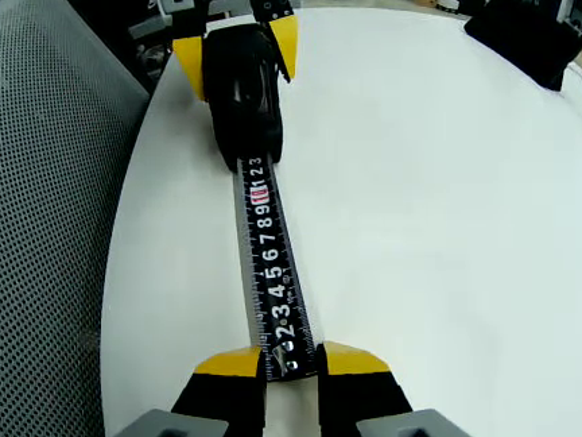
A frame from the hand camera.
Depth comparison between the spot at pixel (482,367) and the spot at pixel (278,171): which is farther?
The spot at pixel (278,171).
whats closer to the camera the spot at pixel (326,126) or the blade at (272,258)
The blade at (272,258).
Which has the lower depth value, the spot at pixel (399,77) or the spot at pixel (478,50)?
The spot at pixel (399,77).
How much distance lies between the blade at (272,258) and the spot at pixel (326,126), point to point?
About 12.5 centimetres.
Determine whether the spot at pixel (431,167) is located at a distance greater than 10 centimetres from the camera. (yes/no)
Yes.
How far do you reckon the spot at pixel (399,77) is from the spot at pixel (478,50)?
About 26.1 centimetres.
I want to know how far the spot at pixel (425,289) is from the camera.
About 14.0 centimetres.
